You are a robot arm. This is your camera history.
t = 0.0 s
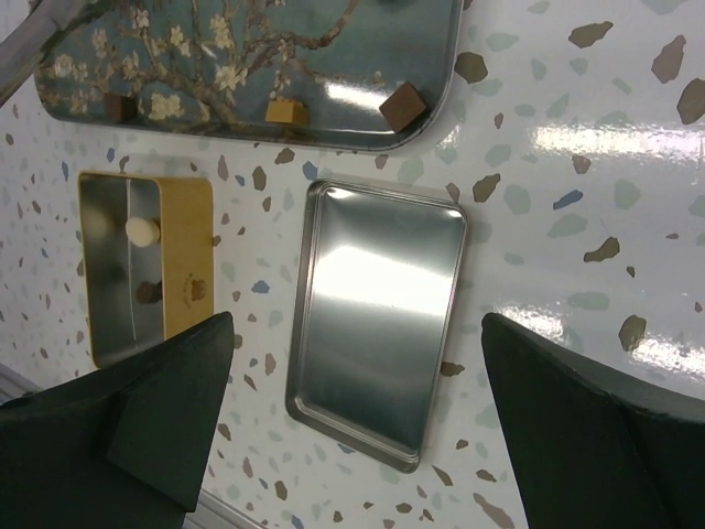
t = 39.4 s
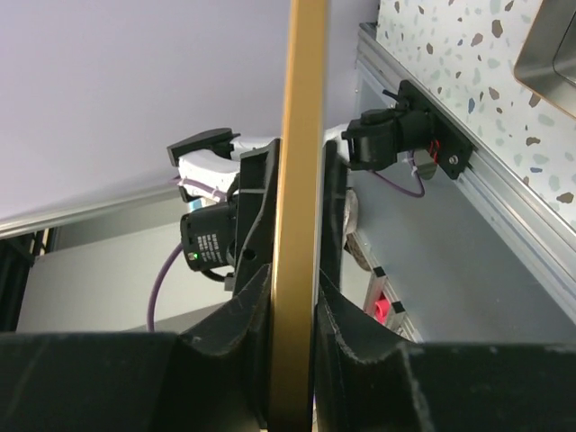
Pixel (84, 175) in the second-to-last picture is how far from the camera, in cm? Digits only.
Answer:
37.8
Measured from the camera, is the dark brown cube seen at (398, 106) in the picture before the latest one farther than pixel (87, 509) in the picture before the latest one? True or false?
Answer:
true
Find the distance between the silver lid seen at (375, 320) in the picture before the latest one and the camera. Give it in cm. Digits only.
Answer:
31.1
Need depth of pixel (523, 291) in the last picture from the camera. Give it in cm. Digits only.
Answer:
47.6
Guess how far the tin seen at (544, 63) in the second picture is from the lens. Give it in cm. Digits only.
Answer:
34.9
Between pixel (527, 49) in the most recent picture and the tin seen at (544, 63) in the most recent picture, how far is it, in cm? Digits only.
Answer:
3.4
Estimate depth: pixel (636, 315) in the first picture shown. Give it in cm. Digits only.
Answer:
23.1
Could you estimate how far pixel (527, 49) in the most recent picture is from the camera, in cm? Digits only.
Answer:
33.2
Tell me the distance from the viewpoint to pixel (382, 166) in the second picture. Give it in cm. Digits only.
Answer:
54.4
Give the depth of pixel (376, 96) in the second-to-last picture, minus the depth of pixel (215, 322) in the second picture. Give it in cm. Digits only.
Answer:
19.9
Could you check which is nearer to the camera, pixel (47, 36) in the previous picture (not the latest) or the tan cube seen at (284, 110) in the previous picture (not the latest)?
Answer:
tan cube seen at (284, 110) in the previous picture (not the latest)
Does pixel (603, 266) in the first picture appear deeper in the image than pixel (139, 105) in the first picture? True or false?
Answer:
false
